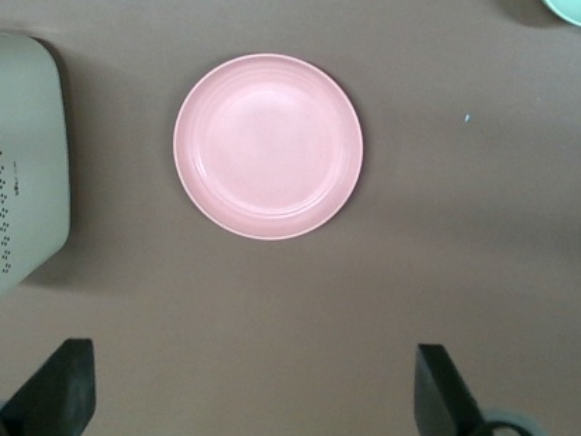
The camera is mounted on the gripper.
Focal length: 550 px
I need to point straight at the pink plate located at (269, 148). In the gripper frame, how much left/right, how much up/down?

left: 0.013 meters, up: 0.046 meters

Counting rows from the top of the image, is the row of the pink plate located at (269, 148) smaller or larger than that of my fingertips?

smaller

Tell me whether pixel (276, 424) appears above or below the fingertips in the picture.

below

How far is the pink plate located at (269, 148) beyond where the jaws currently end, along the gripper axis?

roughly 0.431 meters

